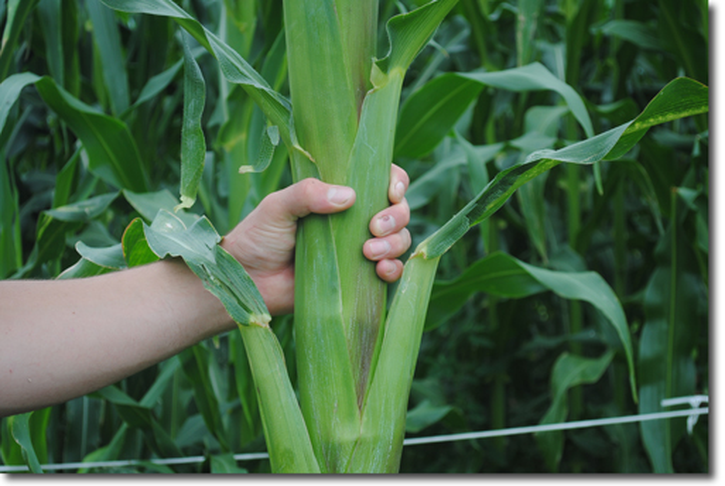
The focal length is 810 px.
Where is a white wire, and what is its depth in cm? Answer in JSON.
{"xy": [556, 425], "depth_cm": 78.3}
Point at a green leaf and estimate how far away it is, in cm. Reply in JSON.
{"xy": [574, 154], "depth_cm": 55.8}
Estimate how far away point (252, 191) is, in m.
0.867
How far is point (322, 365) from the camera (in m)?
0.559
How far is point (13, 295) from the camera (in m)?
0.596
